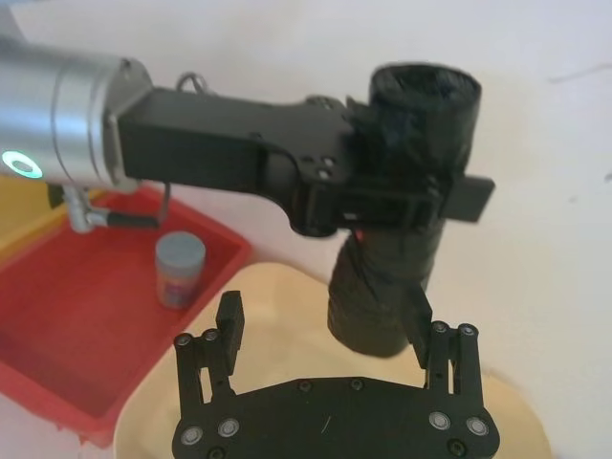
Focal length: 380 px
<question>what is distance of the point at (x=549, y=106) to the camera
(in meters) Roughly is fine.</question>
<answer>approx. 0.26 meters</answer>
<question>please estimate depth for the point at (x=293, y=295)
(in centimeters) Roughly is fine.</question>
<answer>approx. 44 centimeters</answer>
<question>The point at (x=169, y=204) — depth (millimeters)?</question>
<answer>approx. 455 millimeters</answer>
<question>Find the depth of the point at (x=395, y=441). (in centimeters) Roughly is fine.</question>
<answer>approx. 10 centimeters</answer>
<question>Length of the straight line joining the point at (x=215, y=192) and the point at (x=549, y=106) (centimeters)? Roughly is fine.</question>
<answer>approx. 34 centimeters</answer>
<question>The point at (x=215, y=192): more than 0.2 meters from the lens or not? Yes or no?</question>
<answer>yes</answer>
